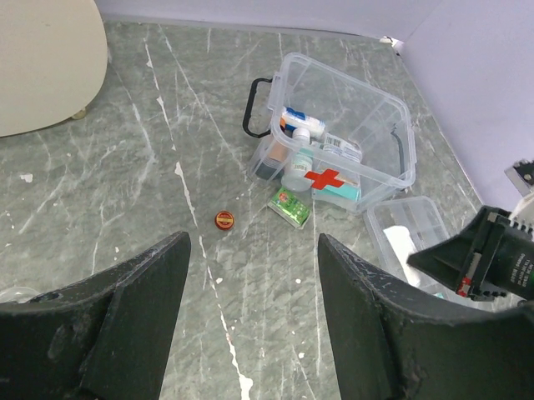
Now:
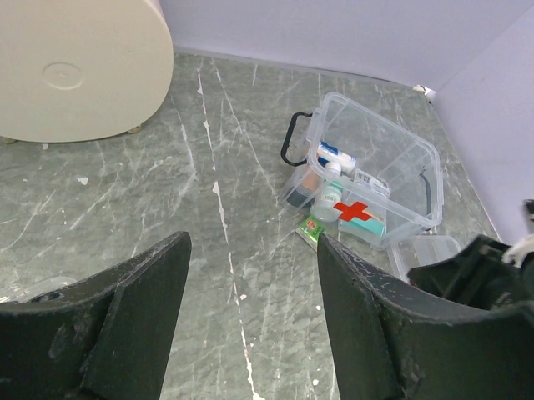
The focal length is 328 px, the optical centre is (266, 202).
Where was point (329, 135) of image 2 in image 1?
[294, 99]
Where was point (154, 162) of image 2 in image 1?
[107, 148]
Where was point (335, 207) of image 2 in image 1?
[306, 176]
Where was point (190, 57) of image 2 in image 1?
[134, 26]
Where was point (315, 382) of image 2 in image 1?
[301, 355]
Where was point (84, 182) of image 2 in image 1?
[29, 179]
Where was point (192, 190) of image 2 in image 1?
[152, 174]
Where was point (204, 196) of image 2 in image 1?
[167, 179]
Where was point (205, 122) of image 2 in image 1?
[159, 99]
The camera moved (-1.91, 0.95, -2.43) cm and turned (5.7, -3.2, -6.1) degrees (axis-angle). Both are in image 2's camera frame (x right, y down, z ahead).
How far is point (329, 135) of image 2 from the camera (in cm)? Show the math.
Same point in image 1: (294, 99)
Lens distortion: small
With the camera's turn undone = (294, 99) rotated by (-5.7, 3.2, 6.1) degrees = (321, 138)
Shift in x = 321 - 329 = -8 px, too small to triangulate
Depth by eye ≈ 57.4 cm
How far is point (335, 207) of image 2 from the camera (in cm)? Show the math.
Same point in image 1: (306, 176)
Lens distortion: small
With the camera's turn undone = (306, 176) rotated by (-5.7, 3.2, 6.1) degrees = (325, 214)
Shift in x = 325 - 335 = -10 px
Pixels from centre = 325 - 266 = 59 px
Depth = (focal length * move right - pixels from centre * move ahead) / shift = (328 * (-1.91) - 59 * (-2.43)) / (-10) = (-626.48 - (-143.37)) / (-10) = -483.11 / (-10) = 48.3 cm
